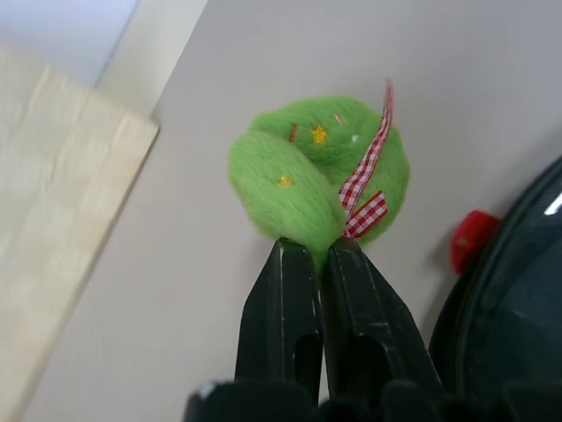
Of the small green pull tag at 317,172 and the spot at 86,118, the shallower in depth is the small green pull tag at 317,172.
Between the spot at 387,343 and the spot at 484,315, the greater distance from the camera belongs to the spot at 484,315.
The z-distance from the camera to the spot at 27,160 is 23.1 cm.
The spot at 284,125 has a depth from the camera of 10.8 cm.
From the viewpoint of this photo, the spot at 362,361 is 6.2 cm away.
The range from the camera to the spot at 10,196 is 23.1 cm.
